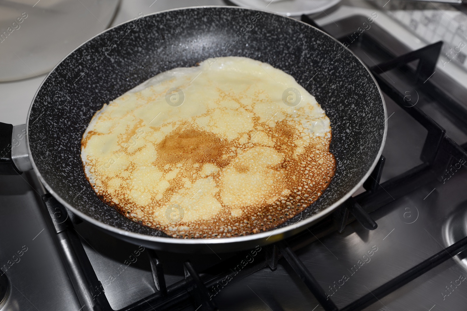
The crepe is roughly 19.0 centimetres across.
